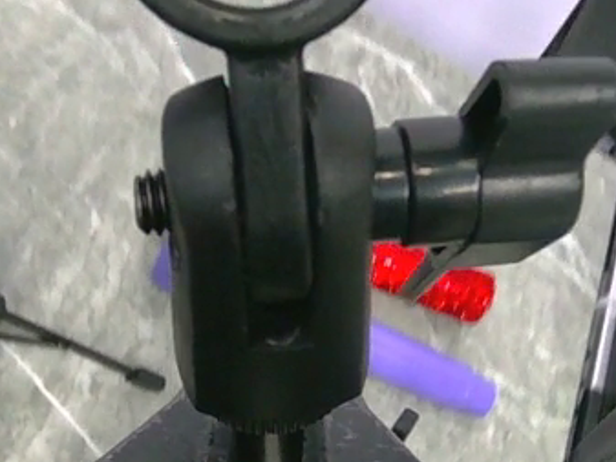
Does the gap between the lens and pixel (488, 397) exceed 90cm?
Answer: no
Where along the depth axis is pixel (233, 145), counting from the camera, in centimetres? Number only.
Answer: 7.7
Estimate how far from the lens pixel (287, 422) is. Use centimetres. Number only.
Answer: 8.7
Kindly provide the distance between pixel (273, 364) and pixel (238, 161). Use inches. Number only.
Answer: 0.9
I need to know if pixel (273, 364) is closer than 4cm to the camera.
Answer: no
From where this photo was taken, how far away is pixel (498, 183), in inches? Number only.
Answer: 3.6
